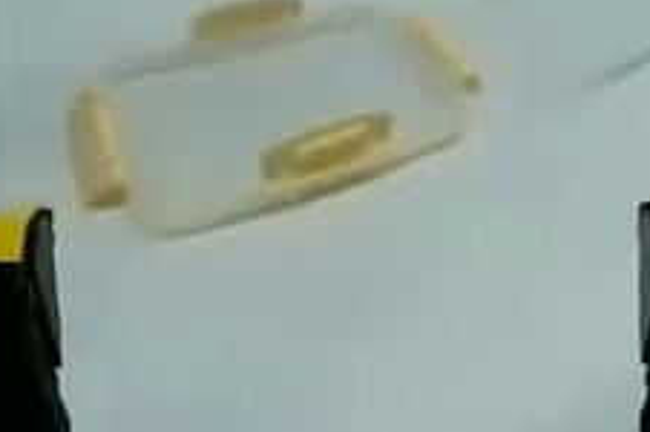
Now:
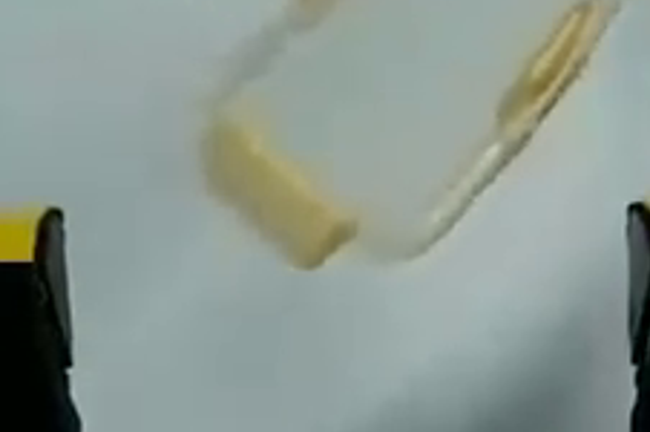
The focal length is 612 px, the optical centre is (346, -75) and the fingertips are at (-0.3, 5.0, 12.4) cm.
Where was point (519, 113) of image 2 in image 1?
[283, 178]
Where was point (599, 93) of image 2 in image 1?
[374, 200]
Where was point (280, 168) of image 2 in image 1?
[109, 136]
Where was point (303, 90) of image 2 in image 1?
[160, 100]
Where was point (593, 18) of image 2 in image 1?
[392, 141]
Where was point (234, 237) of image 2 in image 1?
[58, 164]
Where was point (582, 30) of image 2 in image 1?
[371, 143]
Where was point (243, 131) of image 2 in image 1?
[102, 103]
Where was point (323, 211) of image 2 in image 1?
[117, 174]
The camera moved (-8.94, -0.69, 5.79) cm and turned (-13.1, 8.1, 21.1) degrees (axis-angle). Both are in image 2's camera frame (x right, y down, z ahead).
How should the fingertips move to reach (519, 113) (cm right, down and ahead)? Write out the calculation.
In image 1: (283, 178)
Lens distortion: noticeable, but triangulation still works here
Corrected for the turn = (283, 178) rotated by (13.1, -8.1, -21.1) degrees = (269, 51)
Parallax in x = 269 - 519 = -250 px
Pixels from centre = 269 - 346 = -77 px
Depth = (focal length * move right - pixels from centre * move ahead) / parallax = (612 * (-8.94) - (-77) * 5.79) / (-250) = (-5471.28 - (-445.83)) / (-250) = -5025.45 / (-250) = 20.1 cm
Right of the camera ~ 6.0 cm
Down from the camera ~ 6.6 cm
Offset = (right, down, depth) - fingertips = (6.0, 6.6, 20.1) - (-0.3, 5.0, 12.4) = (6.3, 1.6, 7.7) cm
Between the fingers? no
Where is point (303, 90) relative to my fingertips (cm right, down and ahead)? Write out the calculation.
In image 1: (160, 100)
Lens distortion: noticeable, but triangulation still works here
Corrected for the turn = (160, 100) rotated by (13.1, -8.1, -21.1) degrees = (126, 33)
Parallax in x = 126 - 303 = -177 px
Pixels from centre = 126 - 346 = -220 px
Depth = (focal length * move right - pixels from centre * move ahead) / parallax = (612 * (-8.94) - (-220) * 5.79) / (-177) = (-5471.28 - (-1273.8)) / (-177) = -4197.48 / (-177) = 23.7 cm
Right of the camera = (x - centre x) * depth / focal length = (303 - 346) * 23.7 / 612 = -1.7 cm
Down from the camera = (y - centre y) * depth / focal length = (90 - (-75)) * 23.7 / 612 = 6.4 cm
Offset = (right, down, depth) - fingertips = (-1.7, 6.4, 23.7) - (-0.3, 5.0, 12.4) = (-1.4, 1.4, 11.3) cm
Between the fingers? no
